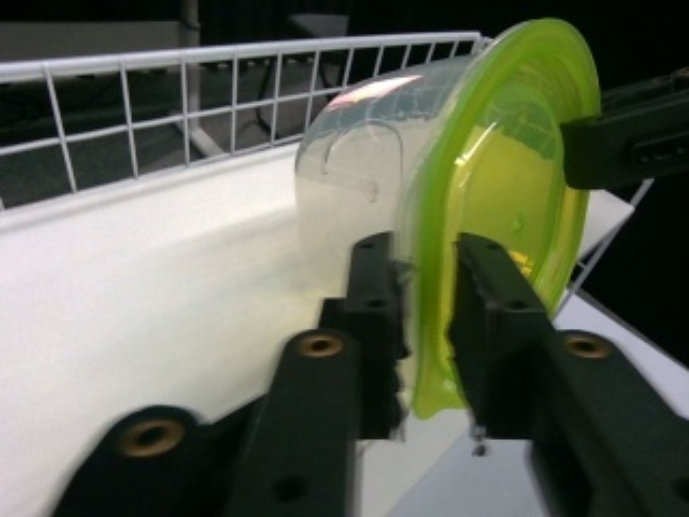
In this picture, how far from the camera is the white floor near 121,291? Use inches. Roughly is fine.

Looks like 7 in.

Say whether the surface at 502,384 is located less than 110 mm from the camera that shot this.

yes

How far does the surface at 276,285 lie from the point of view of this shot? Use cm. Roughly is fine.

18 cm, roughly.

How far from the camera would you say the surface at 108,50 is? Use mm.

I'd estimate 1466 mm.

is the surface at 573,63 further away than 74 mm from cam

yes

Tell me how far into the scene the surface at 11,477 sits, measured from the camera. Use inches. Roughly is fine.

Its depth is about 5 in.

